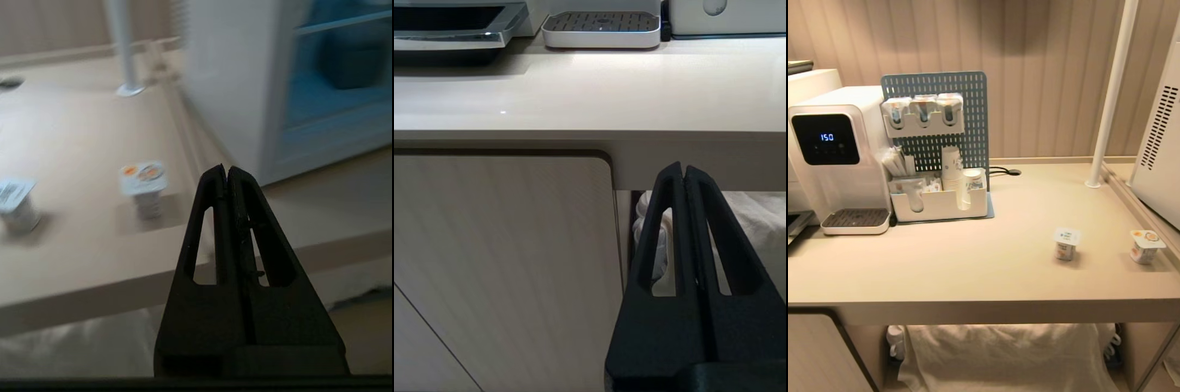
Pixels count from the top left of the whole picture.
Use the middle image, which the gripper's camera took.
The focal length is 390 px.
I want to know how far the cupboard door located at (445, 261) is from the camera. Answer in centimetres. about 68.6 centimetres
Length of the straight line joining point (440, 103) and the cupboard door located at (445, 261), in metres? about 0.272 metres
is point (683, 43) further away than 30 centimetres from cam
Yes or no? yes
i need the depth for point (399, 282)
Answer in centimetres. about 75.3 centimetres
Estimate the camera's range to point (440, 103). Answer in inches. about 21.4 inches
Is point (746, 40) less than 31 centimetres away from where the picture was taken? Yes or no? no
